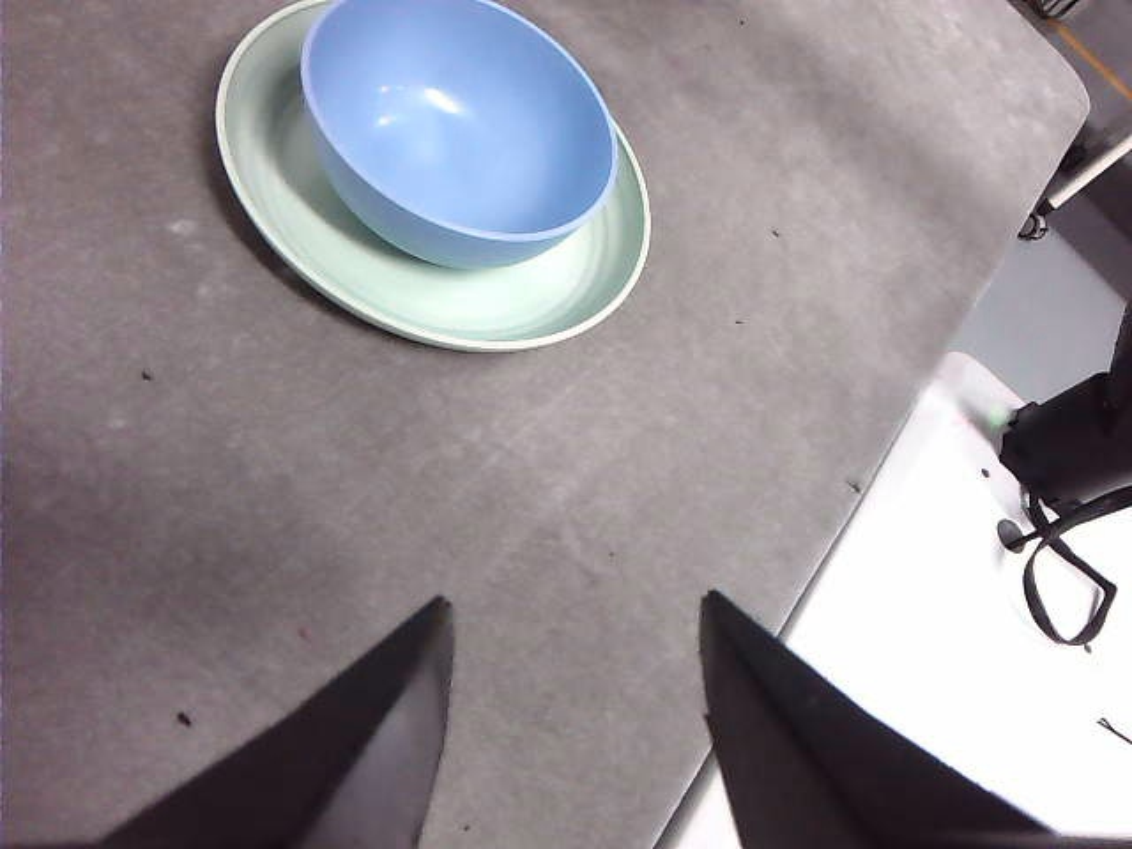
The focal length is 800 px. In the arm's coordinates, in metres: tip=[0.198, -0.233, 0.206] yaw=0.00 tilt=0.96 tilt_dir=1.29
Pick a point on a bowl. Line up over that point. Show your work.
Bowl: pixel (462, 124)
Going straight down, the gripper lands at: (386, 785)
Offset right in the picture ≈ -0.002 m
Offset up in the picture ≈ 0.301 m
Picture right, in the arm's axes = (cos(yaw), sin(yaw)) = (cos(0.00), sin(0.00)) = (1.000, 0.000)
Picture up, in the arm's axes = (-sin(yaw), cos(yaw)) = (0.000, 1.000)
Move = offset right × picture right + offset up × picture up = -0.002 × (1.000, 0.000) + 0.301 × (0.000, 1.000) = (-0.002, 0.301) m
Target = tip + move = (0.198, -0.233) + (-0.002, 0.301) = (0.196, 0.068) m
Distance to move = √((-0.002)² + 0.301²) = 0.301 m
Lined up already (within 0.02 m)? 0.301 ≥ 0.02, so no
